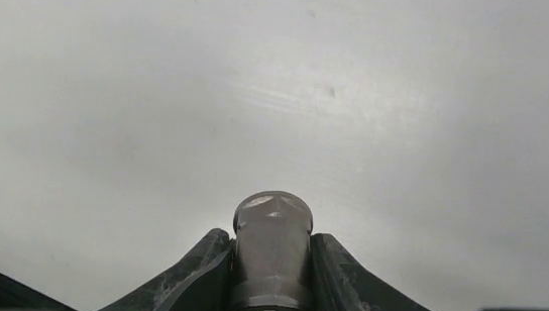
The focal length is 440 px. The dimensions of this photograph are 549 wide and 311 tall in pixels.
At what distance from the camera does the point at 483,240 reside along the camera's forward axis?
11.62 inches

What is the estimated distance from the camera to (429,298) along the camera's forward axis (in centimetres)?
30.3

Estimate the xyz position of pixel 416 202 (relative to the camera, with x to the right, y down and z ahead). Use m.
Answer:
(0.101, 0.034, 0.309)

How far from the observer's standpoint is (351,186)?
1.055 ft

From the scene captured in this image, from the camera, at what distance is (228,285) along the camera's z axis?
0.384 ft

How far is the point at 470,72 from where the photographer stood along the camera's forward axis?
30.4cm

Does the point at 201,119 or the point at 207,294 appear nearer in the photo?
the point at 207,294

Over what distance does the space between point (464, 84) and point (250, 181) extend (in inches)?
6.73

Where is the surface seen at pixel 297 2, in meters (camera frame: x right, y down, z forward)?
(0.018, -0.117, 0.341)

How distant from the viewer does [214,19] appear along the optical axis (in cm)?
36.1

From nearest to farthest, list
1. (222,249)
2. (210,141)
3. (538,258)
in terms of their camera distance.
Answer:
(222,249) → (538,258) → (210,141)

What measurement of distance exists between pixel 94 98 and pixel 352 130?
0.229 metres

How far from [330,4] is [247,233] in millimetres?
253

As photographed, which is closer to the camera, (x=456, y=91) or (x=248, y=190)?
(x=456, y=91)

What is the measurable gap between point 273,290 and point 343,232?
0.729 ft

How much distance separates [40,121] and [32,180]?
5.5 cm

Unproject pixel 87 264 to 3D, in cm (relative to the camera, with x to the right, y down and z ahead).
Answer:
(-16.8, 9.8, 38.6)

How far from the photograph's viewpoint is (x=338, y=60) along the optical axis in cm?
33.0

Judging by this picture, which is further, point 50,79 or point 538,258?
point 50,79

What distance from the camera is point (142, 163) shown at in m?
0.374

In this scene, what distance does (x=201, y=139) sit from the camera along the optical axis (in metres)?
0.359

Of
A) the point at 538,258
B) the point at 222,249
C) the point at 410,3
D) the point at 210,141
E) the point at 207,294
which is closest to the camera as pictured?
the point at 207,294

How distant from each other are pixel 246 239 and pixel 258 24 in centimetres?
25.8
